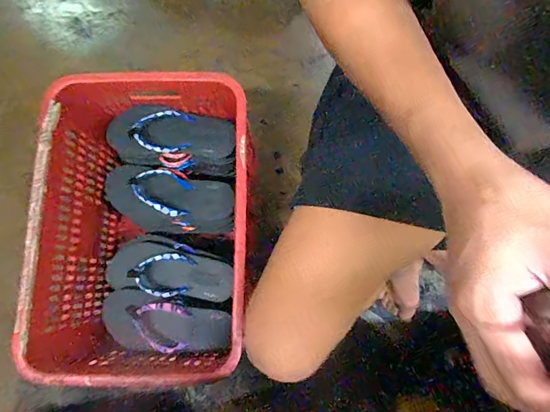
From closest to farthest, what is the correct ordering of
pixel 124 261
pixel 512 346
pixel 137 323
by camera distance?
pixel 512 346
pixel 137 323
pixel 124 261

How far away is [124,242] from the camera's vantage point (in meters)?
0.81

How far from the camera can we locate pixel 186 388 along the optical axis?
0.61m

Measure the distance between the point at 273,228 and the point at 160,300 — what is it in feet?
0.84

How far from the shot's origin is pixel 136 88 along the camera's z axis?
731mm

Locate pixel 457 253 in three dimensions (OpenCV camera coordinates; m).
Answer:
(0.100, 0.026, 0.213)

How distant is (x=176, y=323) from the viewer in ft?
2.31

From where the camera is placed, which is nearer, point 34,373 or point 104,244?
point 34,373

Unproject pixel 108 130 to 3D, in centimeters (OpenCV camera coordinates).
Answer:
(-32.7, -14.8, 76.1)

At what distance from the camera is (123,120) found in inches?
30.00

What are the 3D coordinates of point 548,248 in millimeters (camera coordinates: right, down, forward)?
(139, 22, 197)

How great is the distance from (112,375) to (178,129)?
1.471 feet

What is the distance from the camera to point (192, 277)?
77.1 cm

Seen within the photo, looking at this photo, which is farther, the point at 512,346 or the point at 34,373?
the point at 34,373

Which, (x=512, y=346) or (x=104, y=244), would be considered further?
(x=104, y=244)

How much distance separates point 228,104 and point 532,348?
2.258 ft

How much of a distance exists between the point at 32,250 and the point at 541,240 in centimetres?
70.7

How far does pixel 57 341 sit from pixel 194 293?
0.889 feet

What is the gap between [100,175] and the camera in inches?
30.92

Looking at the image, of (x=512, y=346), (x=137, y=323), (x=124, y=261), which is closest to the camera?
(x=512, y=346)

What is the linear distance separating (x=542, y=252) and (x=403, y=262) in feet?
0.87

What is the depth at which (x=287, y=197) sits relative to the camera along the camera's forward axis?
655 mm

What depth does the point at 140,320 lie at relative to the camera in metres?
0.69
